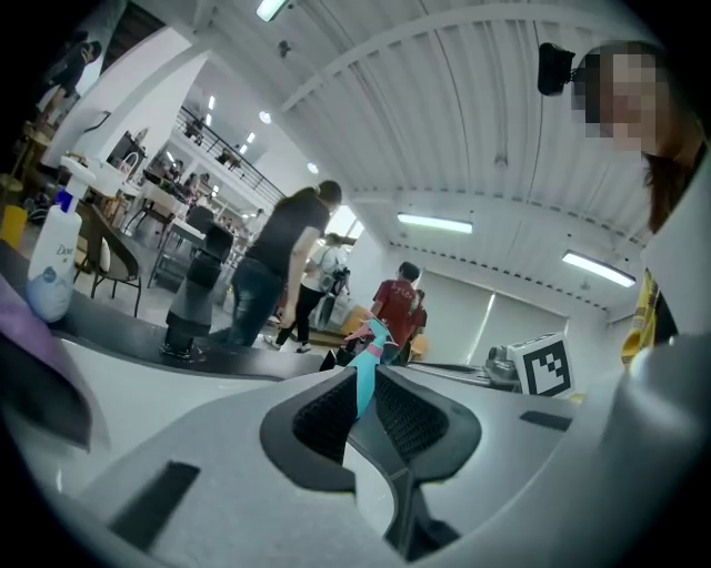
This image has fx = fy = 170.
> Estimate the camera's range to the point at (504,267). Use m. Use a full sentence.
The point at (504,267) sits 2.707 m from the camera.
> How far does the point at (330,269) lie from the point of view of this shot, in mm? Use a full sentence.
From the viewpoint of this photo, the point at (330,269) is 1858 mm away.
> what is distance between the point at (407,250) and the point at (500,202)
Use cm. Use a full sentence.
The real-world distance between the point at (407,250) and the point at (500,202) is approximately 269.8 cm.
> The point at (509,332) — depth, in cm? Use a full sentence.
The distance between the lens and the point at (509,332) is 268.1 cm.
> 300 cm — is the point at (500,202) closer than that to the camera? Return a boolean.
true
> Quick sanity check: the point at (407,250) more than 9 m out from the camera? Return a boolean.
false
